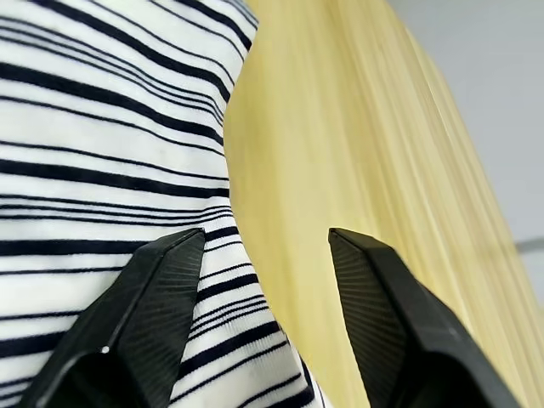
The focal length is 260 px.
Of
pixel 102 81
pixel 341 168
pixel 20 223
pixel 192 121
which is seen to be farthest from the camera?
pixel 341 168

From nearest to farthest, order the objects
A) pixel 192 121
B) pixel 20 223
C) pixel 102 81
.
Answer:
1. pixel 20 223
2. pixel 102 81
3. pixel 192 121

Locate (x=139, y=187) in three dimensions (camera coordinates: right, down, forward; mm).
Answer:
(-48, -12, 94)

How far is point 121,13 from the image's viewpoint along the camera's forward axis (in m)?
0.10

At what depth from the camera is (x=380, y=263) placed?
0.216 feet

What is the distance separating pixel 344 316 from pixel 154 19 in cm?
14.2

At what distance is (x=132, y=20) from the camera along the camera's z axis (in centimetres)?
10.2

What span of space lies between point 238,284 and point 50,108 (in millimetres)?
86

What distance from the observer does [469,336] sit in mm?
54

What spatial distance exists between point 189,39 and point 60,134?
7.7 cm

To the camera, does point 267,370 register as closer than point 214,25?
Yes

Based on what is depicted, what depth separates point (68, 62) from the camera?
8.3 centimetres

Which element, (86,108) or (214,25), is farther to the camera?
(214,25)

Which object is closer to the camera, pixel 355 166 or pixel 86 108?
pixel 86 108

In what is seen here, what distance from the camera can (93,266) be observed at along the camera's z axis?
0.248 feet

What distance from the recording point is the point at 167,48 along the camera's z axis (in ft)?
0.37

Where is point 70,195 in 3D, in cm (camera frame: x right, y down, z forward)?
(-6.0, -0.7, 7.7)

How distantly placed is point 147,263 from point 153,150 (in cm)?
5.2

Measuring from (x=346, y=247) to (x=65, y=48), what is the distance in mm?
112

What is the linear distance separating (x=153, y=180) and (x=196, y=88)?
2.12 inches

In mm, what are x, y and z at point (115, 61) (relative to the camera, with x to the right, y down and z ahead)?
(-57, -58, 95)

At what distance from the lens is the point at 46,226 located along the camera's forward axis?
2.79 inches

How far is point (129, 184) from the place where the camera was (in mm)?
92
